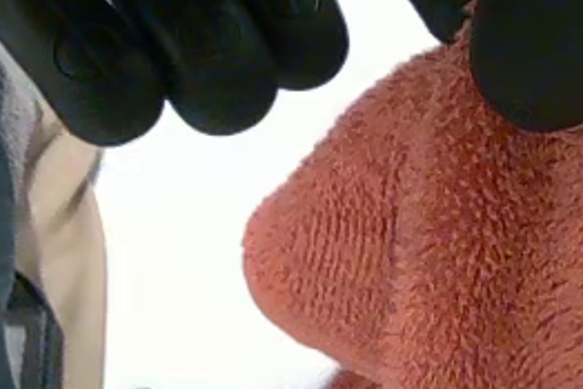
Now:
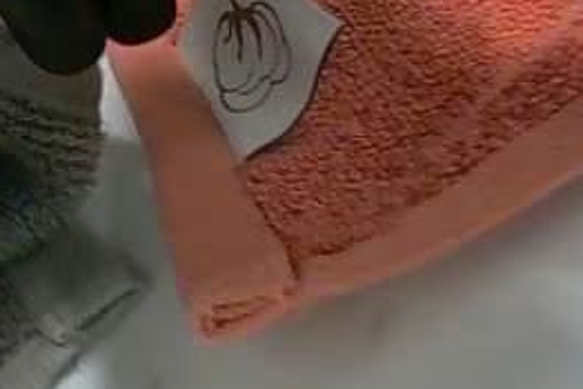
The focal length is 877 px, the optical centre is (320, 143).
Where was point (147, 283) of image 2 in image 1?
out of view
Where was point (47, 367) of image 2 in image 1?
out of view
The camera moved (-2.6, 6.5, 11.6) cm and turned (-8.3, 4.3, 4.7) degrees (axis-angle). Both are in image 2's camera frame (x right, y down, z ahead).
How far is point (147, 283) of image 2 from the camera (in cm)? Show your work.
Match in image 1: out of view, so can't triangulate
Depth ~ 15.7 cm
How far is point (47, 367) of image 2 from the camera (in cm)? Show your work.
Match in image 1: out of view, so can't triangulate
Depth ~ 15.1 cm
